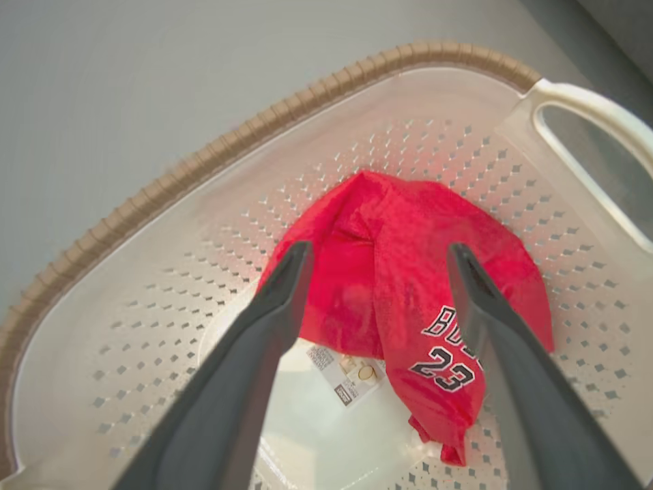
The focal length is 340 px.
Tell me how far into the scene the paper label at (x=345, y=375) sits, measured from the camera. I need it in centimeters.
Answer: Approximately 28.6 cm.
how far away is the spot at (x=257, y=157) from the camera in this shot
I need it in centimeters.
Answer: Estimated at 15.9 cm.
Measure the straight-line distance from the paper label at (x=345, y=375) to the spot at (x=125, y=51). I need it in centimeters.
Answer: Best guess: 38.9 cm.
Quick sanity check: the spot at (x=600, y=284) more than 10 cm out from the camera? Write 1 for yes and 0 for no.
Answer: 1
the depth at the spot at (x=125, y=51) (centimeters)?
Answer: Estimated at 35.6 cm.
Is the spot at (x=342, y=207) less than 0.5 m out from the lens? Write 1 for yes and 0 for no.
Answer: 1
